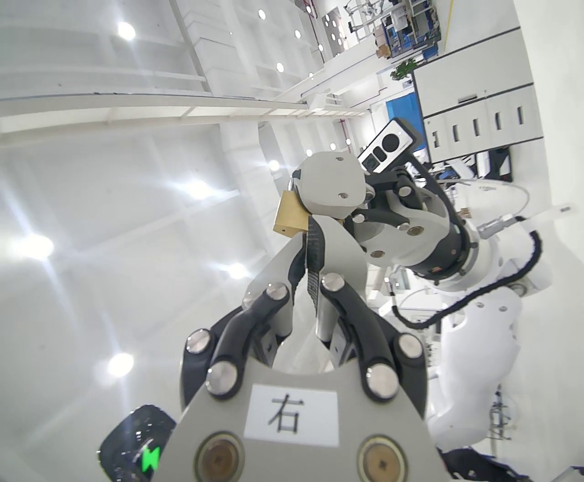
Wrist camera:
| distance camera to the spot at pixel <318, 252> | 113mm |
| more remote of the spot at pixel <480, 403> and the spot at pixel <354, 302> | The spot at pixel <480, 403> |
| the spot at pixel <354, 302> to the spot at pixel <480, 403> straight line | 426mm |
| front-most of the spot at pixel <490, 364>, the spot at pixel <348, 303> | The spot at pixel <348, 303> |
| the spot at pixel <490, 364> / the spot at pixel <318, 252> distance | 363mm |
| point-to-point distance the spot at pixel <133, 402>–the spot at pixel <474, 361> | 3224mm |
| the spot at pixel <474, 361> camera distance | 290mm |
